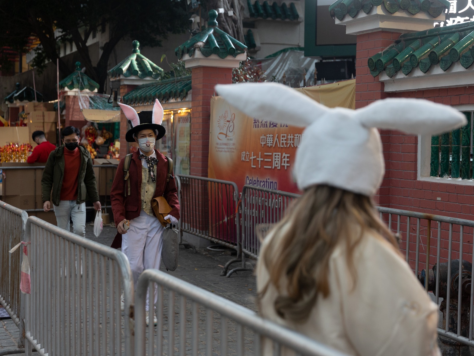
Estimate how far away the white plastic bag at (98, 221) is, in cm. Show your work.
Endpoints: (98, 209), (98, 237)
Actual size ≈ 30.0 cm
Size in pixels = 237 − 209 = 28 px
Focal length ≈ 620 px
Distance from the camera = focal length × actual size ÷ size in pixels = 620 × 30.0 ÷ 28 = 664.3 cm
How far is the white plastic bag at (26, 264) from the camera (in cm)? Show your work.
Endpoints: (25, 242), (25, 293)
Actual size ≈ 37.2 cm
Size in pixels = 293 − 242 = 51 px
Distance from the camera = focal length × actual size ÷ size in pixels = 620 × 37.2 ÷ 51 = 452.2 cm
